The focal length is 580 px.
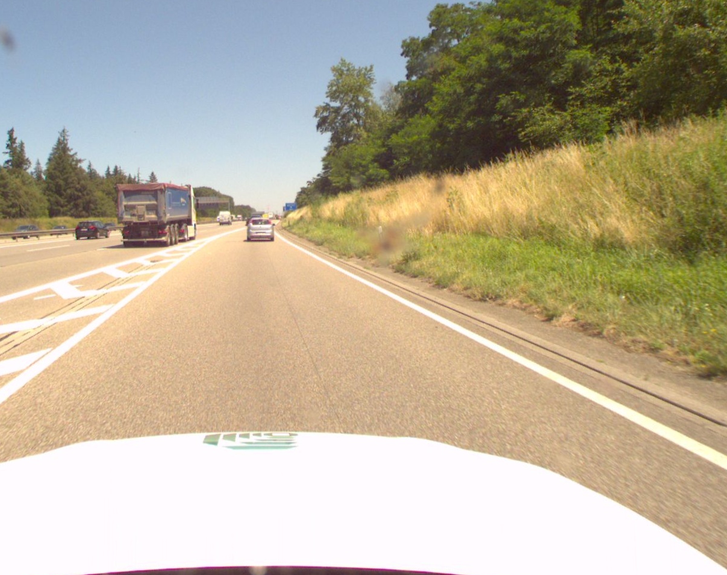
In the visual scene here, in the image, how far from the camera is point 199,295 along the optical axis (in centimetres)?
1072

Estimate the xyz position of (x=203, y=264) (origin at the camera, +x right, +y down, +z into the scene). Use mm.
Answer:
(-4829, -645, 16845)

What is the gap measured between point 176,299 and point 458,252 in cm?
694

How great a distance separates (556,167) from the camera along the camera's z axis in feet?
49.5

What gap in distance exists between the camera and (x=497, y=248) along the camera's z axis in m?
13.4

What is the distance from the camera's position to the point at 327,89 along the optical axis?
66346mm

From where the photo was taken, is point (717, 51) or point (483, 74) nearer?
point (717, 51)

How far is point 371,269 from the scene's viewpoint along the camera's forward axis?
15.6m

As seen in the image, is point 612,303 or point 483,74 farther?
point 483,74

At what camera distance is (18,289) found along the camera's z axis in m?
11.2

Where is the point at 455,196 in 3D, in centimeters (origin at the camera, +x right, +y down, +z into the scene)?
(267, -286, 1901)

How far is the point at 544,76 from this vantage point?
89.3ft

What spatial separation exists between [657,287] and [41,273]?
1345 cm

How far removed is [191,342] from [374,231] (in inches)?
680

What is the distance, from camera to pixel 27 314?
27.3 feet

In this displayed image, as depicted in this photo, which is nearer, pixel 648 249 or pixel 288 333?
pixel 288 333

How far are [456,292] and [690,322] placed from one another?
4.62 metres

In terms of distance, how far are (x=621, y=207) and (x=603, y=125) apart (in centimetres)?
1536

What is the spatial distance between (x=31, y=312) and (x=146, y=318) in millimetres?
2163

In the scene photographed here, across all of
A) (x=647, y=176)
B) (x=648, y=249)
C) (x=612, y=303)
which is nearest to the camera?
(x=612, y=303)

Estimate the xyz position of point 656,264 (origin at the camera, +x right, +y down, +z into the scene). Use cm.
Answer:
(392, -39, 920)

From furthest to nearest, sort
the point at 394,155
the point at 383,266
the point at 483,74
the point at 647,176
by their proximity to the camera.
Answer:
the point at 394,155 → the point at 483,74 → the point at 383,266 → the point at 647,176

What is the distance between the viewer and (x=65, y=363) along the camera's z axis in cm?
569
